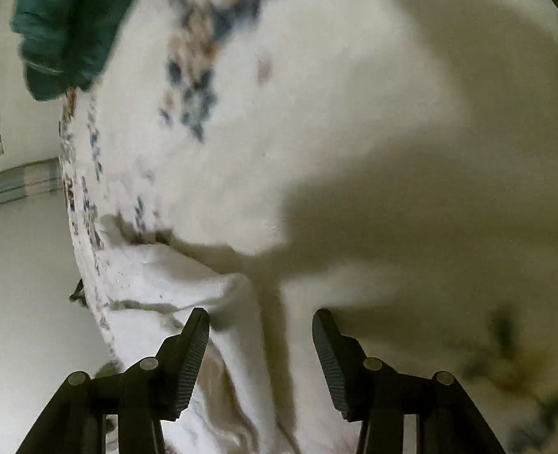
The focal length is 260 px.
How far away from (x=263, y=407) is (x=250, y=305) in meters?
0.070

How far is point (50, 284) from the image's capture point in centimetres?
139.5

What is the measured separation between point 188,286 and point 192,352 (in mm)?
56

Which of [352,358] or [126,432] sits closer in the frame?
[126,432]

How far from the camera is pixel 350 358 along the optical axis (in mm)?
74

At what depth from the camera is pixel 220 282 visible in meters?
0.123

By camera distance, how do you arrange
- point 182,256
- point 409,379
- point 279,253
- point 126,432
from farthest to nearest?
point 182,256 > point 279,253 > point 409,379 > point 126,432

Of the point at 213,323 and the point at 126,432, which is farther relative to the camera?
the point at 213,323

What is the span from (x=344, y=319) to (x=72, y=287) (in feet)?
7.446

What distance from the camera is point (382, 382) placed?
0.059 meters

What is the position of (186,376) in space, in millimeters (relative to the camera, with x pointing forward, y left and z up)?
(72, 31, -51)

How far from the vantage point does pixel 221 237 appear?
0.448ft

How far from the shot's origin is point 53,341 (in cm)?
126.4

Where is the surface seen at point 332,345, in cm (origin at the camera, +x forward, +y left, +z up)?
(8.2, -1.9, -4.1)

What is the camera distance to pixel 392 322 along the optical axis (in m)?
0.085

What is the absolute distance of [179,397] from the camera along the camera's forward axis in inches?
2.38

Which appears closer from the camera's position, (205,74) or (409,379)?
(409,379)

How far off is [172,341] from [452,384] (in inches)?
3.91

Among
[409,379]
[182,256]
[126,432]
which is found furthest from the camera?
[182,256]

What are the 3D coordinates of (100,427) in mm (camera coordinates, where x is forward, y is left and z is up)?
(42, 51, -57)

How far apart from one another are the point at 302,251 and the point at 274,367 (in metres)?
0.078

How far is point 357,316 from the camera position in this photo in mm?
94
